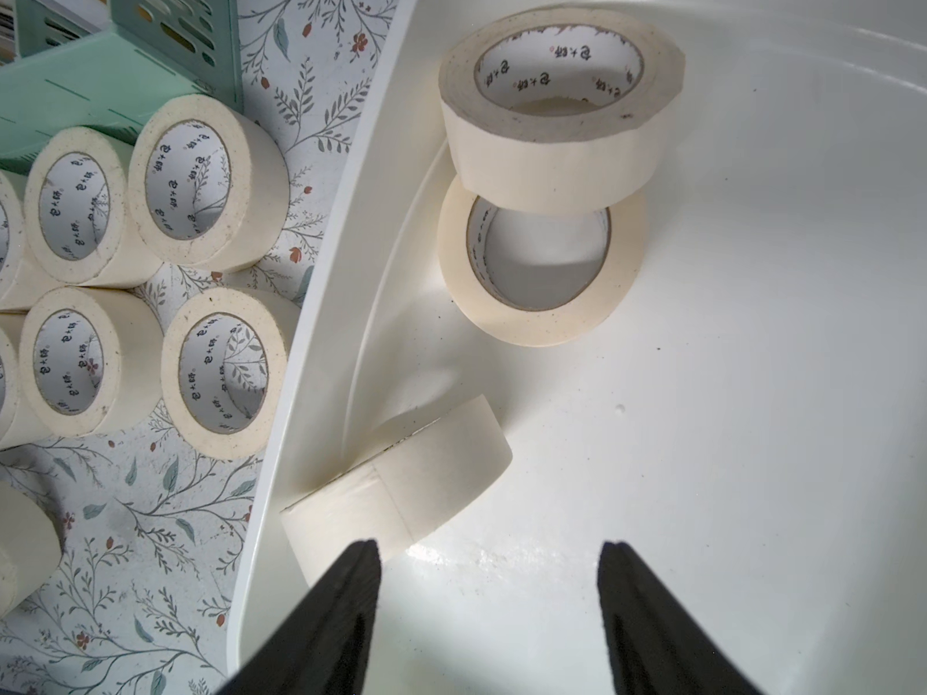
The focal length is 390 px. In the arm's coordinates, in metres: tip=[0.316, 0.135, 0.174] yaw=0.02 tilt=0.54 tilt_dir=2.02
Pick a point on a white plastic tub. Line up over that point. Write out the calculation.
White plastic tub: pixel (800, 423)
Where the gripper would land: (559, 432)
Gap right in the picture ≈ 0.136 m
Gap up in the picture ≈ 0.011 m
Picture right, in the arm's axes = (cos(yaw), sin(yaw)) = (cos(0.02), sin(0.02)) = (1.000, 0.020)
Picture up, in the arm's axes = (-sin(yaw), cos(yaw)) = (-0.020, 1.000)
Move = gap right × picture right + gap up × picture up = 0.136 × (1.000, 0.020) + 0.011 × (-0.020, 1.000) = (0.136, 0.014) m
New position = tip + move = (0.316, 0.135) + (0.136, 0.014) = (0.452, 0.149) m
Length of the move = √(0.136² + 0.014²) = 0.137 m
Lined up before moving (within 0.02 m)? 0.137 ≥ 0.02, so no
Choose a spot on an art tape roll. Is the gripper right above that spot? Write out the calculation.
Art tape roll: pixel (210, 177)
Where the gripper would land: (559, 432)
Gap right in the picture ≈ -0.293 m
Gap up in the picture ≈ 0.185 m
Picture right, in the arm's axes = (cos(yaw), sin(yaw)) = (cos(0.02), sin(0.02)) = (1.000, 0.020)
Picture up, in the arm's axes = (-sin(yaw), cos(yaw)) = (-0.020, 1.000)
Move = gap right × picture right + gap up × picture up = -0.293 × (1.000, 0.020) + 0.185 × (-0.020, 1.000) = (-0.297, 0.179) m
New position = tip + move = (0.316, 0.135) + (-0.297, 0.179) = (0.019, 0.314) m
Length of the move = √((-0.297)² + 0.179²) = 0.347 m
Lined up (within 0.02 m)? 0.347 ≥ 0.02, so no
